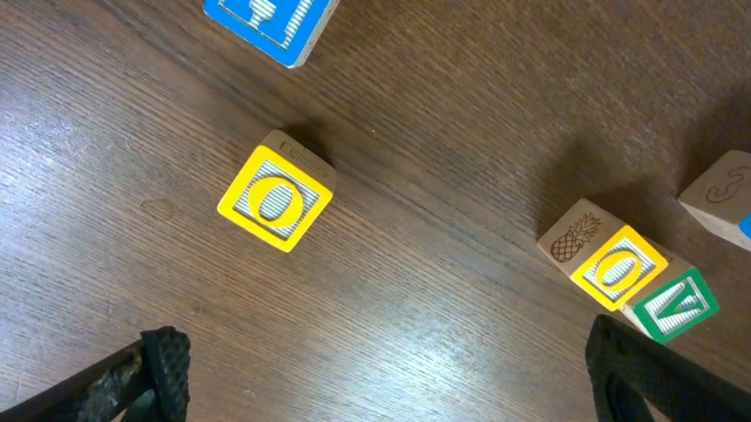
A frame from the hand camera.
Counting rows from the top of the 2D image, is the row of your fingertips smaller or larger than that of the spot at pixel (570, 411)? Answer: Smaller.
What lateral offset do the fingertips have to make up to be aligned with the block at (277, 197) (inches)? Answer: Left: 1.3 in.
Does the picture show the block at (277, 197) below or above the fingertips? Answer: Above.
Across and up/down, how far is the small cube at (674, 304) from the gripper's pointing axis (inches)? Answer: Right: 5.0 in / down: 1.3 in.
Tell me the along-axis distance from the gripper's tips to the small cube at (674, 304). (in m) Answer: 0.056 m.
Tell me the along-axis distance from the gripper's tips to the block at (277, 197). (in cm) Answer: 5.1 cm.
